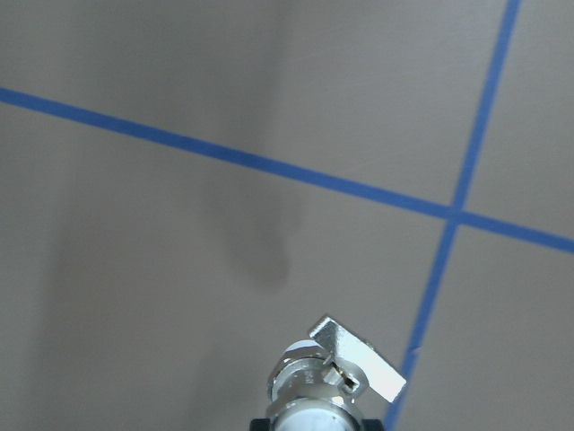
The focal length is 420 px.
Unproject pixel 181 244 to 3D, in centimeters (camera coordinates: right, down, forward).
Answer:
(-7.5, 1.9, 29.6)

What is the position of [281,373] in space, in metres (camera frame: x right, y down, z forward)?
(-0.003, 0.072, 0.191)

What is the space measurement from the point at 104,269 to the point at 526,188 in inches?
12.07

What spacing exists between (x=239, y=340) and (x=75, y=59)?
0.747 feet

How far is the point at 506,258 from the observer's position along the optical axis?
0.30 meters

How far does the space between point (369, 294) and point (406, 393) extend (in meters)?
0.08

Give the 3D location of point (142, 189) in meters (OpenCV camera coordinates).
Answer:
(-0.102, -0.020, 0.293)

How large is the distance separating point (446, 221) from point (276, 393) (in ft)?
0.59

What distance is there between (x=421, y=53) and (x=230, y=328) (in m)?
0.24

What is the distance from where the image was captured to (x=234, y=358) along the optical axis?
0.30 metres

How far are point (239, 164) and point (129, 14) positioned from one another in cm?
12.6

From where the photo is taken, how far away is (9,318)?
298 millimetres

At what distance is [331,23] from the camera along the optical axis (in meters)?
0.29

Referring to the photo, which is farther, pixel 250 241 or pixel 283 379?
pixel 250 241

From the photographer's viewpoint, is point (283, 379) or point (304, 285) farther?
point (304, 285)

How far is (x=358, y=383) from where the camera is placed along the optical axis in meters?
0.18

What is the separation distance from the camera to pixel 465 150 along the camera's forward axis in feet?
0.96

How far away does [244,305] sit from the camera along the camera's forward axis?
300 mm

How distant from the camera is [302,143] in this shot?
0.959 feet

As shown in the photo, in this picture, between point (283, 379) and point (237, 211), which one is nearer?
point (283, 379)

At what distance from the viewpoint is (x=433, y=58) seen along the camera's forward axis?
0.949 ft
